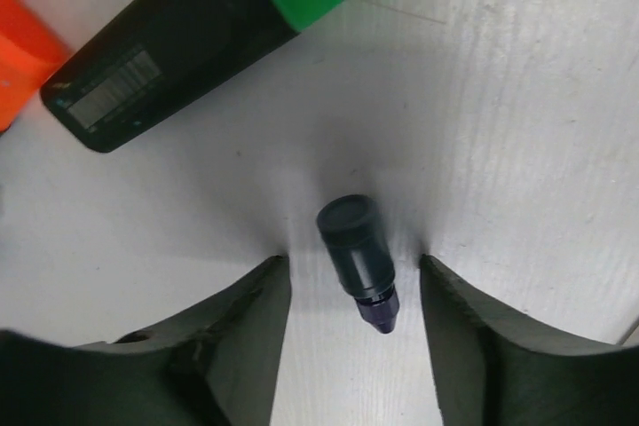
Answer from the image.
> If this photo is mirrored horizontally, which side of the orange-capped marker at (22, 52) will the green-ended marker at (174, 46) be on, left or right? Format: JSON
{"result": "left"}
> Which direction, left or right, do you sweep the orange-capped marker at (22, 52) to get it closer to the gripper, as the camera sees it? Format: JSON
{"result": "right"}
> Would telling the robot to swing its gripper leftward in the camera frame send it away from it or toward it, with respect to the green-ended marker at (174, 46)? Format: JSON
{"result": "toward it"}
